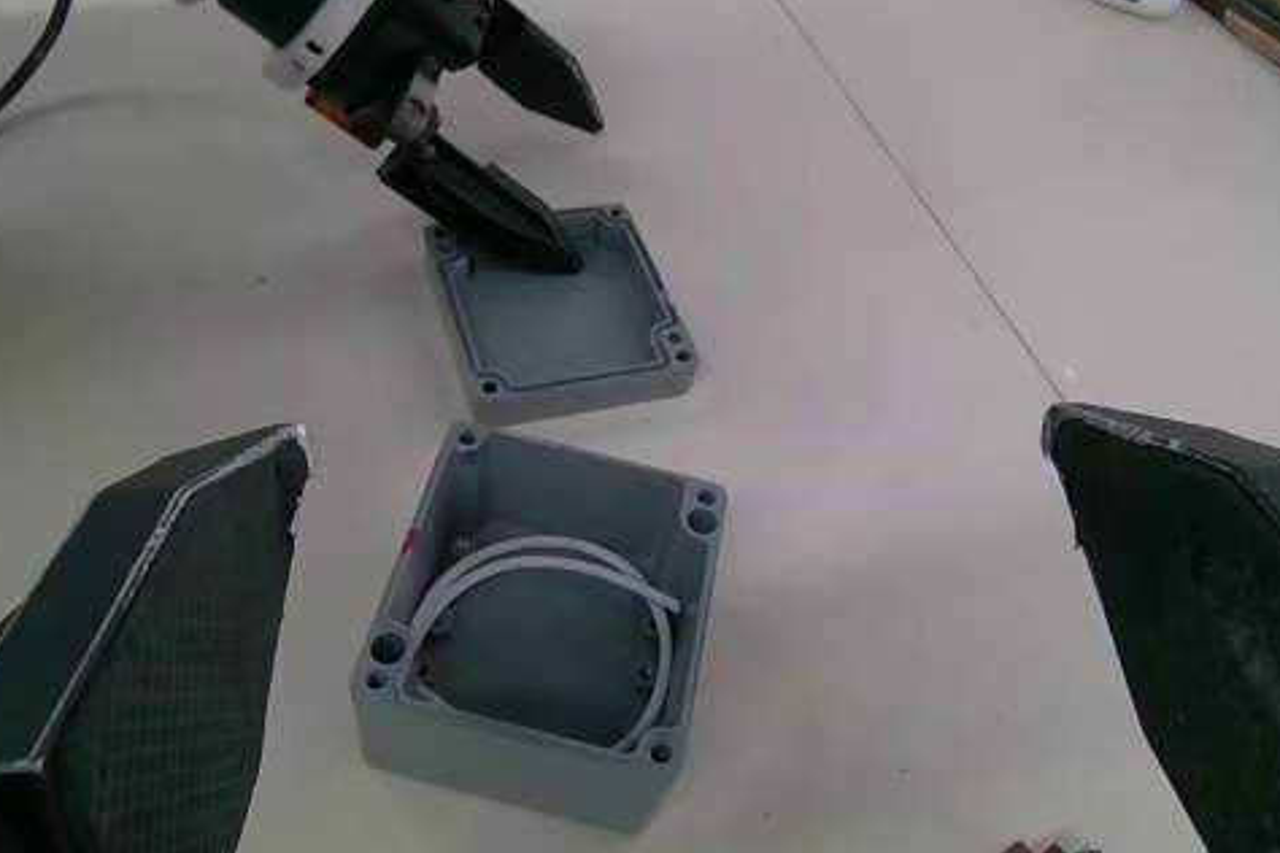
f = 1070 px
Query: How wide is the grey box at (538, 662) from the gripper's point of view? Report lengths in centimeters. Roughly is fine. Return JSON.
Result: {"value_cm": 7}
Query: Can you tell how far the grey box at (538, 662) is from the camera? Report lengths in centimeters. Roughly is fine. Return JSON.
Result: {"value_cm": 26}
